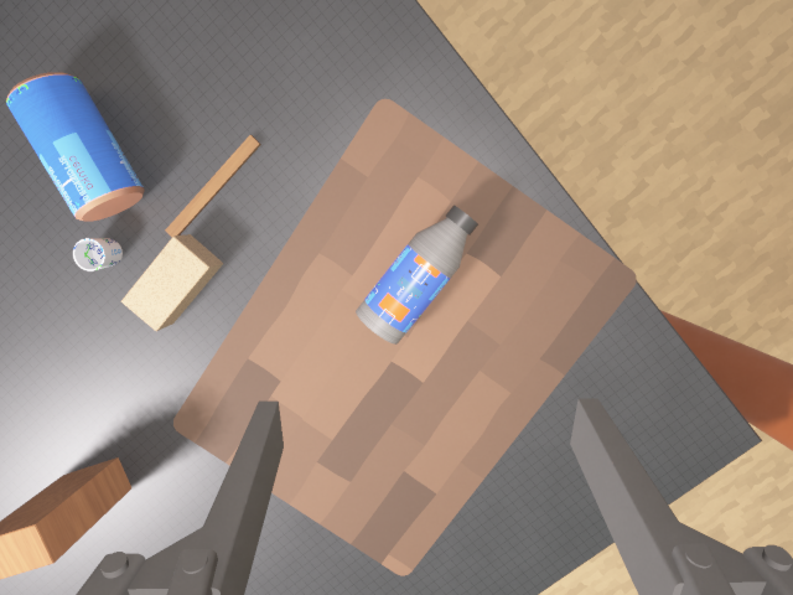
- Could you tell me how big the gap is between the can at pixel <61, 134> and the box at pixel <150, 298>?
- ~5.3 centimeters
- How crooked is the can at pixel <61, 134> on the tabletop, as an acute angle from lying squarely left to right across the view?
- ~62°
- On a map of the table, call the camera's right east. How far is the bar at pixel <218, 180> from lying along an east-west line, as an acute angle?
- ~45°
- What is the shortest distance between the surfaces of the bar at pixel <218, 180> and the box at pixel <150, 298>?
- ~0.7 centimeters
